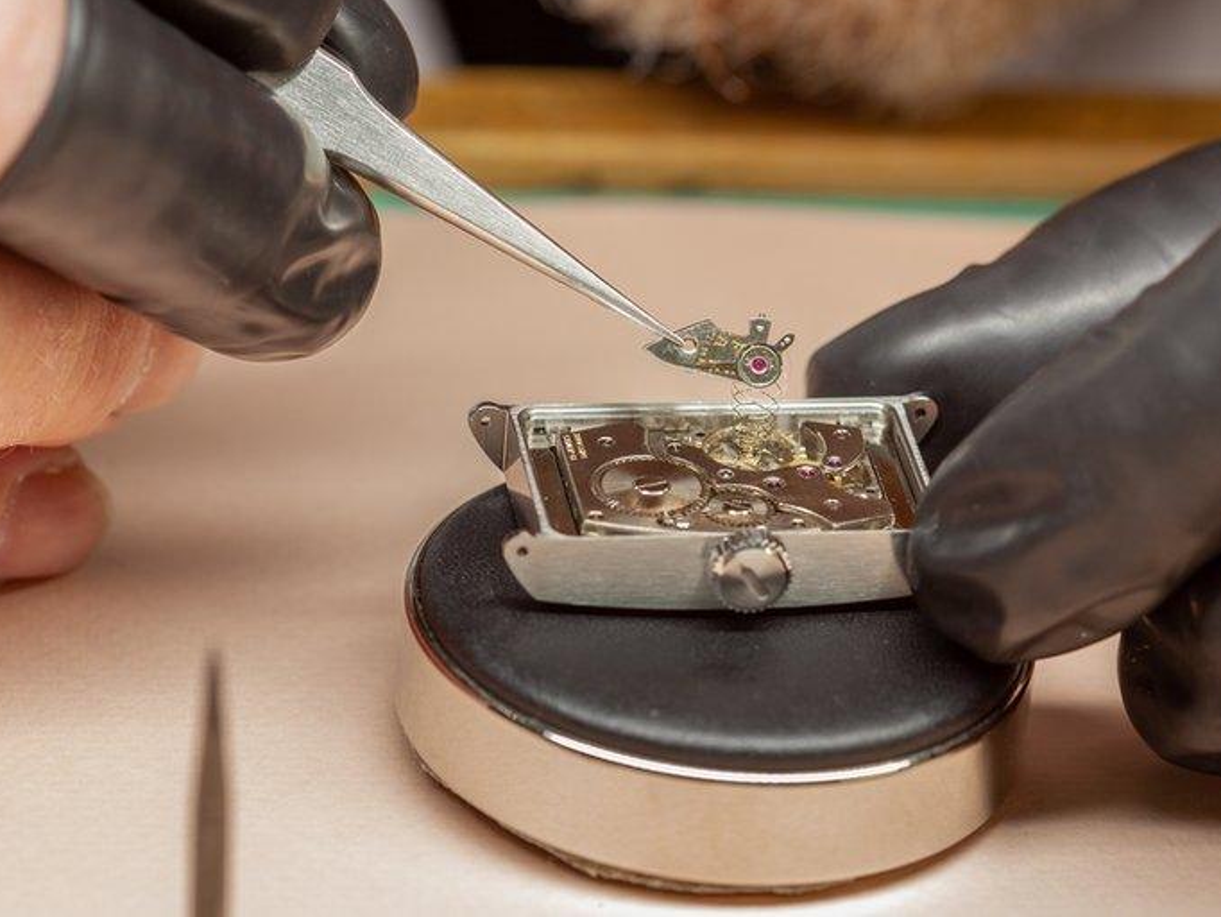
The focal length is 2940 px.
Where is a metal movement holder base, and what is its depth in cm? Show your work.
Pixel: (686, 794)
Edge pixels: (407, 735), (981, 826)
Apparent span = √((981 − 407)² + (826 − 735)²) = 581 px
Real span ≈ 4.6 cm
Distance from the camera = focal length × real span ÷ apparent span = 2940 × 4.6 ÷ 581 = 23.3 cm
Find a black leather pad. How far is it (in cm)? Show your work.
Pixel: (699, 665)
Edge pixels: (414, 611), (989, 719)
Apparent span = √((989 − 414)² + (719 − 611)²) = 585 px
Real span ≈ 4.8 cm
Distance from the camera = focal length × real span ÷ apparent span = 2940 × 4.8 ÷ 585 = 24.1 cm
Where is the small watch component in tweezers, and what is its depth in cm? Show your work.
Pixel: (729, 351)
Edge pixels: (645, 348), (783, 355)
Apparent span = √((783 − 645)² + (355 − 348)²) = 138 px
Real span ≈ 1.3 cm
Distance from the camera = focal length × real span ÷ apparent span = 2940 × 1.3 ÷ 138 = 27.7 cm
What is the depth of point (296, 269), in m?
0.26
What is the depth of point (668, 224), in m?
0.36
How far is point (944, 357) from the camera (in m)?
0.27
